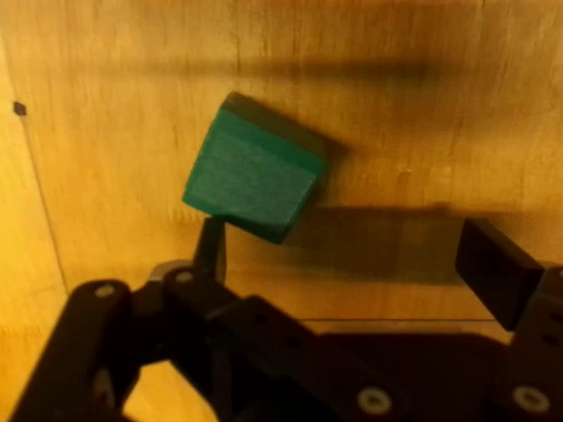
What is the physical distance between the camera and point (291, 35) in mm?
176

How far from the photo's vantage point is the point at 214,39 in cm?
17.8

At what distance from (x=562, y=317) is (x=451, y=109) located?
0.373 feet

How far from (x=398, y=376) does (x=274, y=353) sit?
0.024 metres

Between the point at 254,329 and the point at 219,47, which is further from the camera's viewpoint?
the point at 219,47

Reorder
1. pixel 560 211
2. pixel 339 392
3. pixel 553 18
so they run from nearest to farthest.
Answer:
1. pixel 339 392
2. pixel 553 18
3. pixel 560 211

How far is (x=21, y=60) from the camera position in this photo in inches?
7.26

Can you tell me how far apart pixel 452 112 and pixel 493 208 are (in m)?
0.050

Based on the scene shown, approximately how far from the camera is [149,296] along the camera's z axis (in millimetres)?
113

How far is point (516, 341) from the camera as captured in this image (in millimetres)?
84

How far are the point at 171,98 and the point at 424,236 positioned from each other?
0.435ft

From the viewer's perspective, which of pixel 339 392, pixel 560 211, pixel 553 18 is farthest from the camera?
pixel 560 211

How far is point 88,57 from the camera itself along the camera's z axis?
0.601ft

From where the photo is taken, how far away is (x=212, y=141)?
0.158 m

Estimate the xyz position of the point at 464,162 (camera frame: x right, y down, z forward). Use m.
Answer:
(0.081, -0.021, 0.193)

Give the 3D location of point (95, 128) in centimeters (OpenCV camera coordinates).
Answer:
(-8.5, -3.8, 19.4)

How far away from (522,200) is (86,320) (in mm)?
187

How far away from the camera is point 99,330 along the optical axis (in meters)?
0.090

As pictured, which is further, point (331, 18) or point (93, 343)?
point (331, 18)

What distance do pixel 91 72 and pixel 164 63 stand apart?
0.033 m

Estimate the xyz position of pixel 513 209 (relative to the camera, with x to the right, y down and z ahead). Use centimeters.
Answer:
(10.6, -0.1, 20.0)

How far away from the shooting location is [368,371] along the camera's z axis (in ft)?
0.240

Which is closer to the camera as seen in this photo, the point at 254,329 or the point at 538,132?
the point at 254,329
